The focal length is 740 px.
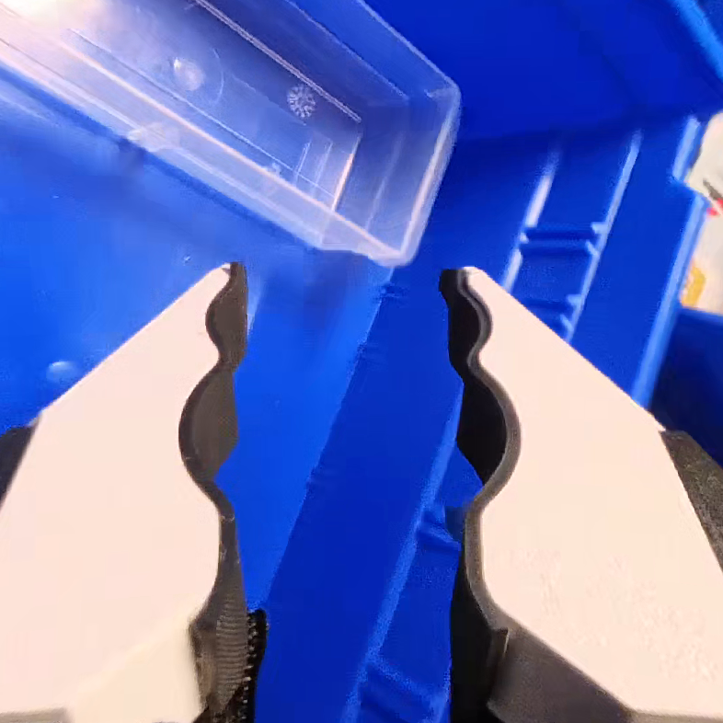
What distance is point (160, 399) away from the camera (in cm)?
9.9

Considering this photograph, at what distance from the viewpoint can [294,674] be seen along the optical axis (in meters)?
0.230

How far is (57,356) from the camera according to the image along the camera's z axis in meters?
0.198

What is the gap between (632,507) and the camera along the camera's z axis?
0.278ft

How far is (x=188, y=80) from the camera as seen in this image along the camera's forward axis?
21.1 cm

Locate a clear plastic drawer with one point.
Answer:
(142, 2)

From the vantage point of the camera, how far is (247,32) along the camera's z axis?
0.718 feet

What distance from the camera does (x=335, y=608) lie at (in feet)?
0.752
